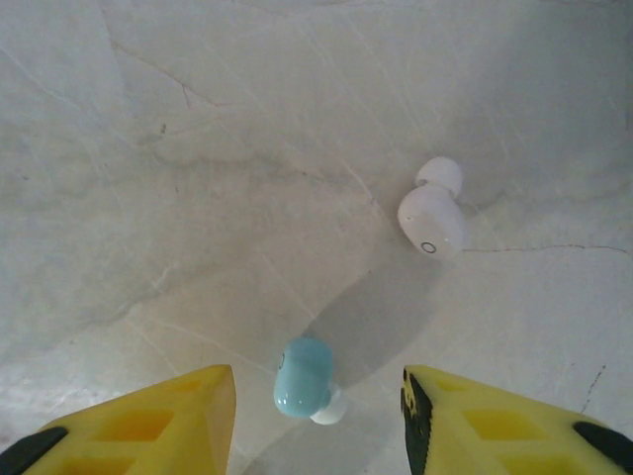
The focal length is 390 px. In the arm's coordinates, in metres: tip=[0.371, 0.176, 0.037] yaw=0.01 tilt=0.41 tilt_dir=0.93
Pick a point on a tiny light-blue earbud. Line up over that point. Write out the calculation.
Tiny light-blue earbud: pixel (301, 376)
Going straight down, the gripper lands at: (308, 367)
Gap right in the picture ~ -0.002 m
Gap up in the picture ~ -0.002 m
Picture right, in the arm's axes = (cos(yaw), sin(yaw)) = (cos(0.01), sin(0.01)) = (1.000, 0.010)
Picture up, in the arm's axes = (-sin(yaw), cos(yaw)) = (-0.010, 1.000)
Move = gap right * picture right + gap up * picture up = -0.002 * (1.000, 0.010) + (-0.002) * (-0.010, 1.000) = (-0.002, -0.002) m
Target = tip + move = (0.371, 0.176) + (-0.002, -0.002) = (0.369, 0.174) m
Length of the move = sqrt((-0.002)**2 + (-0.002)**2) = 0.003 m
Already lined up (within 0.02 m)? 0.003 < 0.02, so yes
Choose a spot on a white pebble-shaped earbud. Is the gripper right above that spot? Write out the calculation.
White pebble-shaped earbud: pixel (432, 214)
Going straight down, the gripper lands at: (308, 367)
Gap right in the picture ~ 0.033 m
Gap up in the picture ~ 0.040 m
Picture right, in the arm's axes = (cos(yaw), sin(yaw)) = (cos(0.01), sin(0.01)) = (1.000, 0.010)
Picture up, in the arm's axes = (-sin(yaw), cos(yaw)) = (-0.010, 1.000)
Move = gap right * picture right + gap up * picture up = 0.033 * (1.000, 0.010) + 0.040 * (-0.010, 1.000) = (0.033, 0.040) m
Target = tip + move = (0.371, 0.176) + (0.033, 0.040) = (0.404, 0.216) m
Length of the move = sqrt(0.033**2 + 0.040**2) = 0.052 m
Lined up (within 0.02 m)? 0.052 >= 0.02, so no
